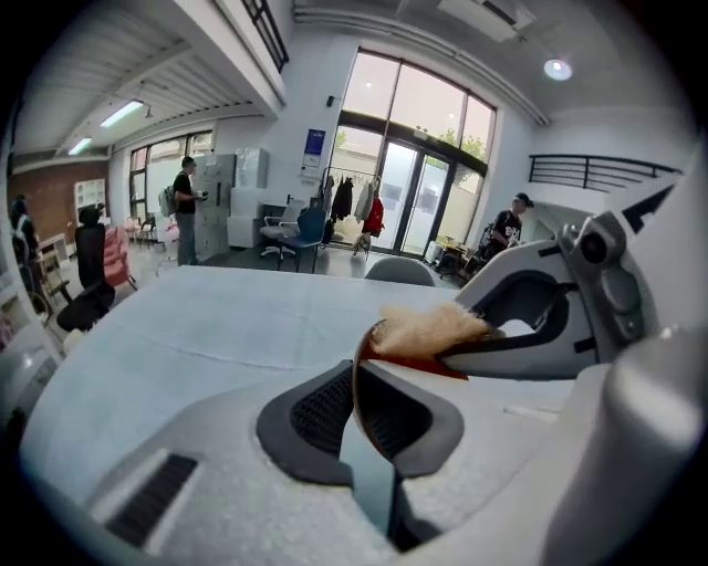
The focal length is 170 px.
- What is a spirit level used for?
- A spirit level is used to check whether a surface is perfectly horizontal or vertical.
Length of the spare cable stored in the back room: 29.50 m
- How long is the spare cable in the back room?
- The spare cable is 29.50 m long.
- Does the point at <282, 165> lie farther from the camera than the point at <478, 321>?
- yes
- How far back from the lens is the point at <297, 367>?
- 0.7 feet
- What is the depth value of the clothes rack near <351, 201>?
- 9.4 feet
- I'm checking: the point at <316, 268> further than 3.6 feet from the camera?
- yes
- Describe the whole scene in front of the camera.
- A gripper is over a pale table, next to a fluffy tan item with a reddish-brown part. Beyond the table is a bright, high-ceilinged room with tall windows, glass doors, chairs and hanging clothes. A few people are standing or working around the room.
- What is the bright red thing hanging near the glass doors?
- It is a piece of clothing, probably a jacket.
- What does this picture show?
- It is a wide-angle view from a gripper at a white table in a roomy indoor space with several people in the background.
